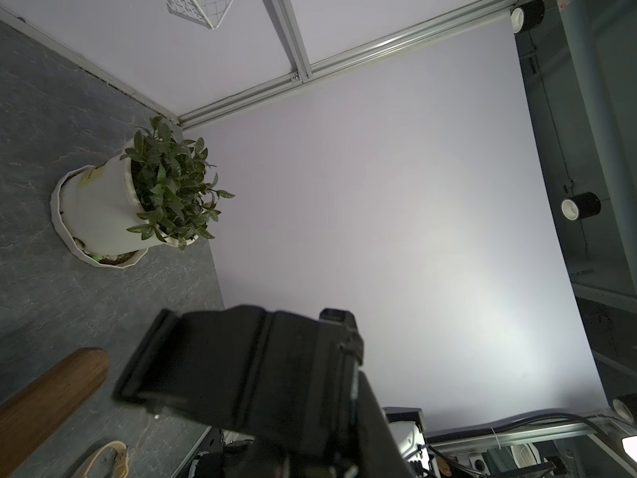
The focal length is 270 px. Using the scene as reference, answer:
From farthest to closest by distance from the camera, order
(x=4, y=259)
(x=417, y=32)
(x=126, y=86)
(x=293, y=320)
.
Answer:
(x=417, y=32), (x=126, y=86), (x=4, y=259), (x=293, y=320)

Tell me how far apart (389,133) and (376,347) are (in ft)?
1.885

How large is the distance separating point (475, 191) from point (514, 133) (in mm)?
172

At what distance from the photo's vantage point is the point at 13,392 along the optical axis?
0.975 feet

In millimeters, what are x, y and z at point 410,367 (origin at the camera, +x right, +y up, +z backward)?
(260, -341, -771)

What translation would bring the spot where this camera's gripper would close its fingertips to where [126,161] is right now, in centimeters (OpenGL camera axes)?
(-25.4, 14.6, -25.5)

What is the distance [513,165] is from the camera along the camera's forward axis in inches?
28.67

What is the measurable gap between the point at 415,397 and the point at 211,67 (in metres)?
0.983

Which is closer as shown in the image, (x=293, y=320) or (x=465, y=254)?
(x=293, y=320)

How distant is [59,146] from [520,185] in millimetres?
998

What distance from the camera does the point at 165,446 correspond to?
0.470 m

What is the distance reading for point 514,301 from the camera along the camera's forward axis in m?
0.735

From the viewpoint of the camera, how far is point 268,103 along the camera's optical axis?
2.616 ft

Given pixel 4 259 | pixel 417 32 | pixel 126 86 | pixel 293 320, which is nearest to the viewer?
pixel 293 320

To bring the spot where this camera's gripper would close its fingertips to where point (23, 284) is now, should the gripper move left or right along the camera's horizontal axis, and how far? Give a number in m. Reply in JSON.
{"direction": "left", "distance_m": 0.365}

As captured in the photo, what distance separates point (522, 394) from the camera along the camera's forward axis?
0.736 meters

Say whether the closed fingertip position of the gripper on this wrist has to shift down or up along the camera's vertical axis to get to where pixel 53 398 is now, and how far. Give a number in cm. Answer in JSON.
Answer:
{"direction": "down", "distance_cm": 9.9}

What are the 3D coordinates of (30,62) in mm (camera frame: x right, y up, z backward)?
(-437, 251, -397)

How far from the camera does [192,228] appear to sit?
0.404 meters

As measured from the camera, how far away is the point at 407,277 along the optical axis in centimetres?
76.7

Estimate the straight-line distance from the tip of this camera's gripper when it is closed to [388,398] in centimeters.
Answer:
80.6

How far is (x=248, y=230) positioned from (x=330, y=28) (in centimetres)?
53.5

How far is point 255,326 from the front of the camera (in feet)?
0.251

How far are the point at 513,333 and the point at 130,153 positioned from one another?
93.0 centimetres

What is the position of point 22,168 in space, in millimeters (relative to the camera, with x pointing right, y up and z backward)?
(-400, 89, -354)

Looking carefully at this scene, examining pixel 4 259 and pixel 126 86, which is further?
pixel 126 86

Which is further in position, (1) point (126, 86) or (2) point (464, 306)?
(2) point (464, 306)
